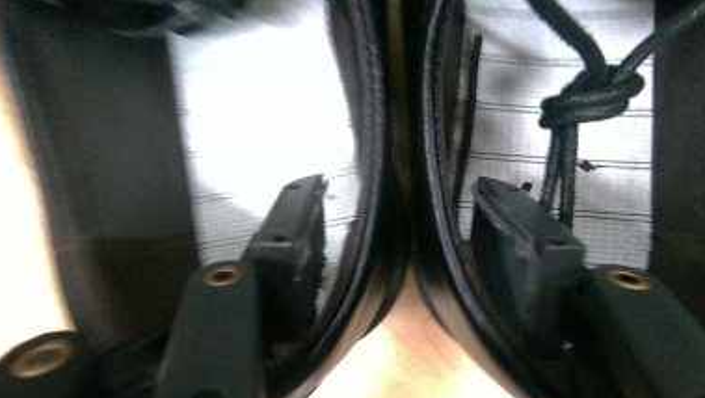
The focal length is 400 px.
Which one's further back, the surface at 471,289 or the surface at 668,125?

The surface at 668,125

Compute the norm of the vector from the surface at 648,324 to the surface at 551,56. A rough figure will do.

About 125 millimeters

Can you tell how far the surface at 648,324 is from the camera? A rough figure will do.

About 59 millimeters

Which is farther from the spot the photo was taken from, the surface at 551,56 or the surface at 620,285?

The surface at 551,56

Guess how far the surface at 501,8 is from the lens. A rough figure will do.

About 155 millimeters

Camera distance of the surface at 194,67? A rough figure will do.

About 169 millimeters

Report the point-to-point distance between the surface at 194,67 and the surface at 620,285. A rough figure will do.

About 167 millimeters

